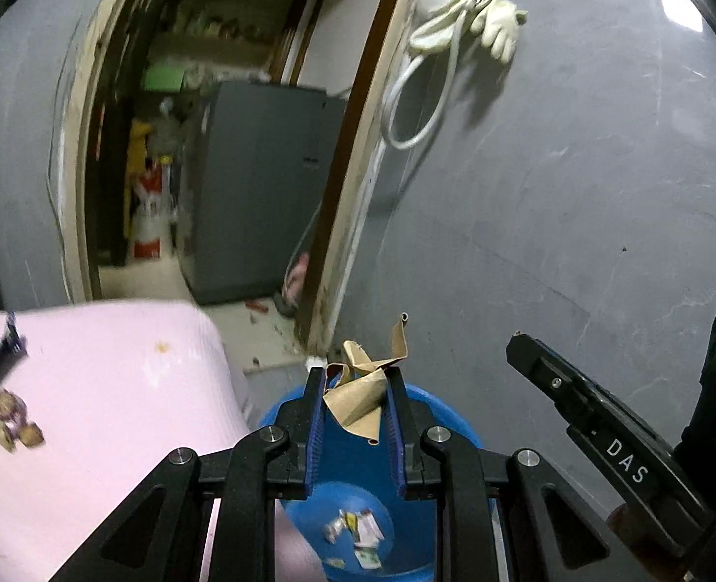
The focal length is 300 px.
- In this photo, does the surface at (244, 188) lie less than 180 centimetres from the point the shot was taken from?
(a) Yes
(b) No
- (a)
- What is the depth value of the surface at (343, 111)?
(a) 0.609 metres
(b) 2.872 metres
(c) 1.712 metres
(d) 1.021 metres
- (d)
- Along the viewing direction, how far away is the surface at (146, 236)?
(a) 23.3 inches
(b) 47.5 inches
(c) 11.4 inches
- (b)
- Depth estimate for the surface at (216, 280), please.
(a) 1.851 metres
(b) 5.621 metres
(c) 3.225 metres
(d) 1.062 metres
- (d)
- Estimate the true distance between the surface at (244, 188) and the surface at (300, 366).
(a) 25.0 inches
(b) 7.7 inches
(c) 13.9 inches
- (a)
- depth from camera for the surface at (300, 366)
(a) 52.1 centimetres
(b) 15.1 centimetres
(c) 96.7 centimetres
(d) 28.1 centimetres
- (c)
